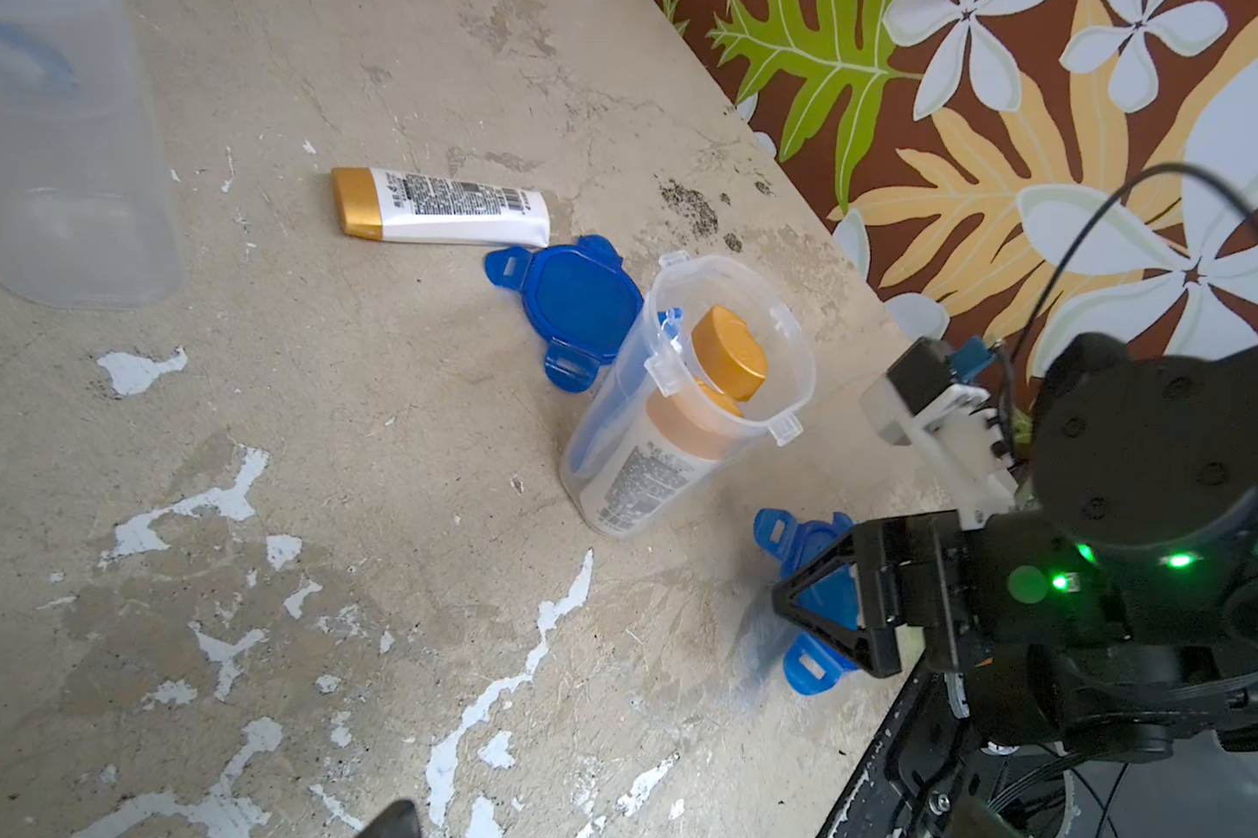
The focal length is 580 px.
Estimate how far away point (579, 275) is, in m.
0.396
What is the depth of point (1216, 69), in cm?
41.1
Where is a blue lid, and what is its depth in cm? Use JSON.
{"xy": [583, 302], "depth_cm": 38.9}
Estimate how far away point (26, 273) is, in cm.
25.0
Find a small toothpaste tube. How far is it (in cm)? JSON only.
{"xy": [392, 204], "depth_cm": 32.6}
